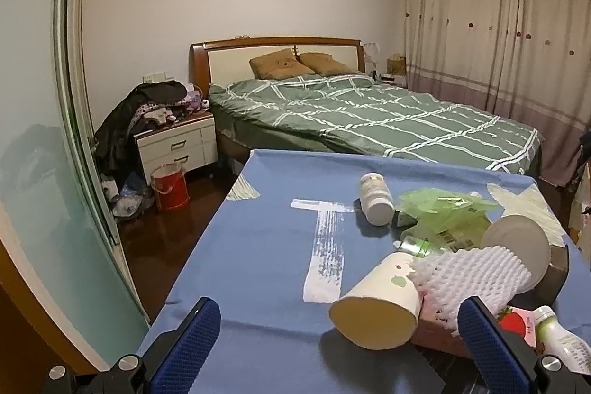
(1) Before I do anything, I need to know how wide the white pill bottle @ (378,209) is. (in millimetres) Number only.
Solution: 45
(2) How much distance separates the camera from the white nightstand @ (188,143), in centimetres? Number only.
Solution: 179.5
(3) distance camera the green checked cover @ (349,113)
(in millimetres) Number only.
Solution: 1620
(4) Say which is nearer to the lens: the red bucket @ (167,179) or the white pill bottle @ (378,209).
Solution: white pill bottle
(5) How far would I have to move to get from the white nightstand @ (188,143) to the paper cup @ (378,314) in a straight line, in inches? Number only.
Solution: 78.0
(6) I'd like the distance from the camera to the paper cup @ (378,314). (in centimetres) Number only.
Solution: 22.9
